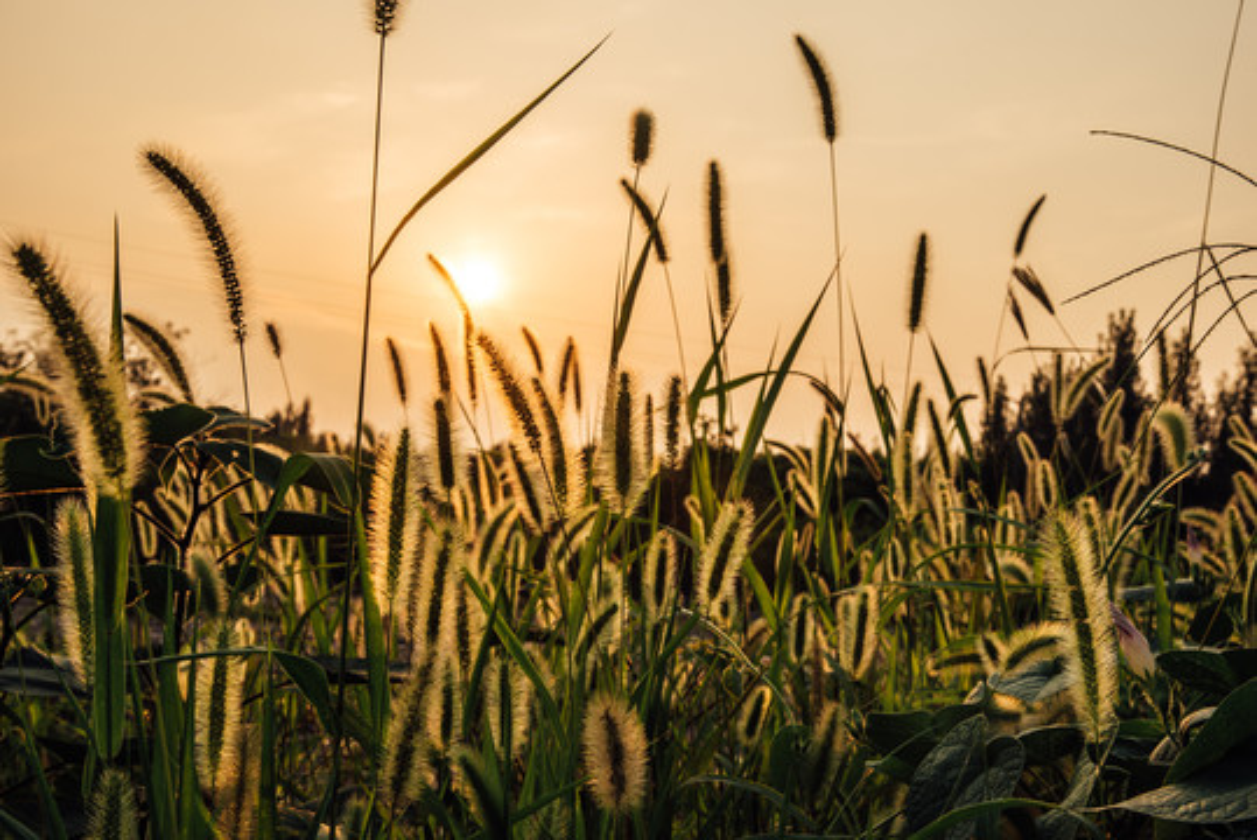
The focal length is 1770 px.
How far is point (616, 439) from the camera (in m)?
0.683
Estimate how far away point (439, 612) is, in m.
0.621
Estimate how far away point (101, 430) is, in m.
0.540
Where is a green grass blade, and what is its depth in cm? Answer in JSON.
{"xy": [476, 155], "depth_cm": 61.0}
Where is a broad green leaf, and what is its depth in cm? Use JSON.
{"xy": [945, 773], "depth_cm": 61.4}
